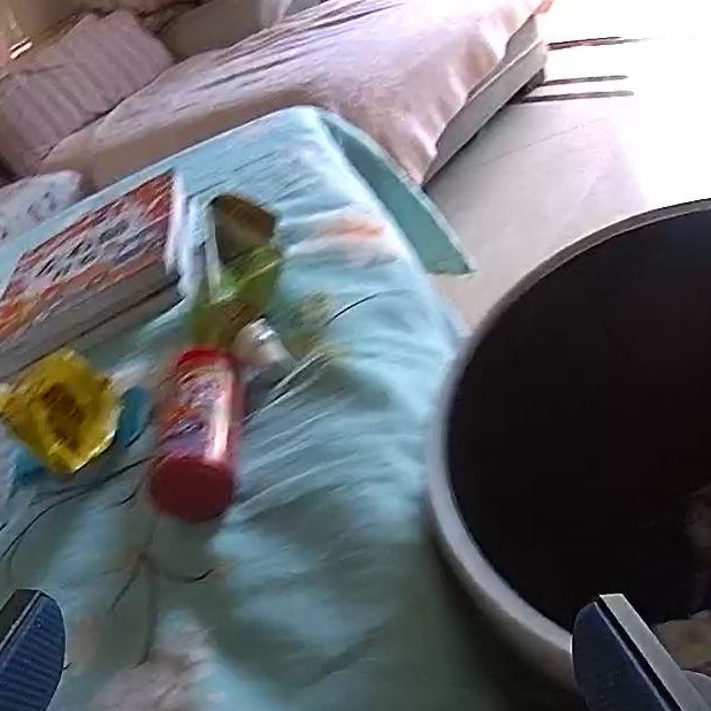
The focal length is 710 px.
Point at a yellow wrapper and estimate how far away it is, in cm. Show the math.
Pixel: (58, 411)
Opposite edges: (25, 371), (105, 451)
Span in the image = √((105 − 25)² + (451 − 371)²) = 113 px
Actual span ≈ 4.8 cm
Distance from the camera = focal length × actual span ÷ span in the image = 710 × 4.8 ÷ 113 = 30.2 cm
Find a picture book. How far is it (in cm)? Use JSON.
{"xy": [86, 276], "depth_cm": 43.4}
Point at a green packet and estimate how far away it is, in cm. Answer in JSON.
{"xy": [236, 293], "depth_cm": 31.5}
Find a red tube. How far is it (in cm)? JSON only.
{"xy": [198, 432], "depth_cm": 24.8}
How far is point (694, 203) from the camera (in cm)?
22.2
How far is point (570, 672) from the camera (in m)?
0.13
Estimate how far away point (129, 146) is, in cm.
153.8
